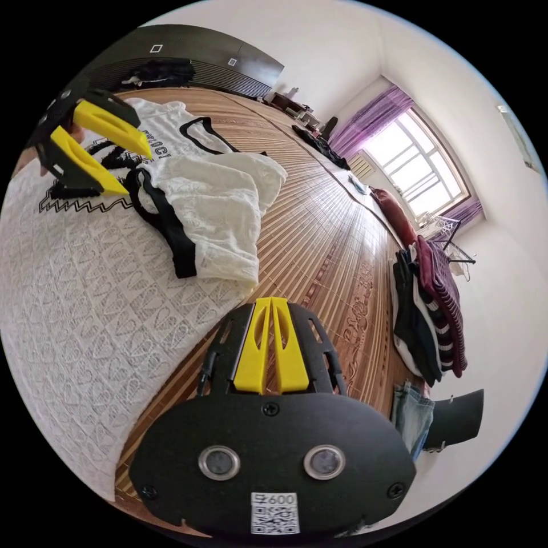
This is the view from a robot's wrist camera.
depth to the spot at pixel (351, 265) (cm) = 38
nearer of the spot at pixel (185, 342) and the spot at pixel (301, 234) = spot at pixel (185, 342)
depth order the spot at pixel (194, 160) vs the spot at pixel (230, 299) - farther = spot at pixel (194, 160)
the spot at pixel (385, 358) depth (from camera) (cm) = 29
